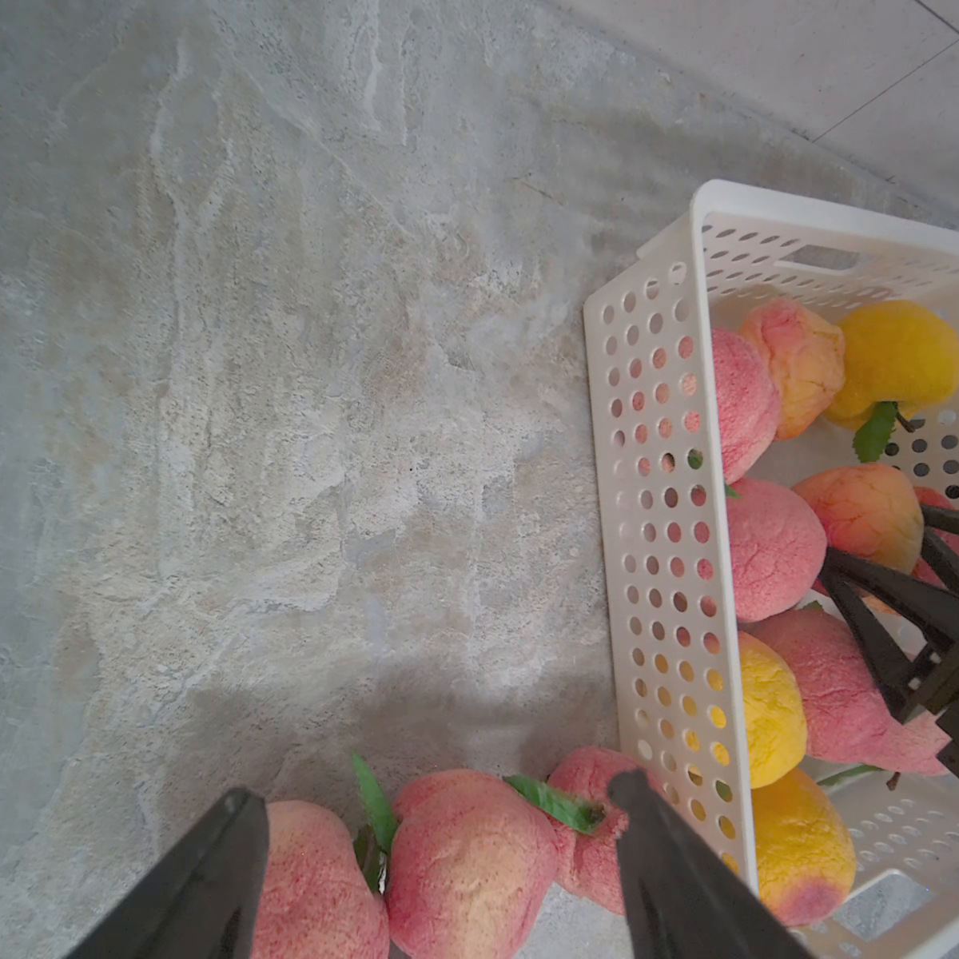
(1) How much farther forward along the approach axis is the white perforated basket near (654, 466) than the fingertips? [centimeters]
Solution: About 16.4 centimeters along the axis.
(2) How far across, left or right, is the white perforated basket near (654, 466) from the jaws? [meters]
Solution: Maybe 0.094 meters right.
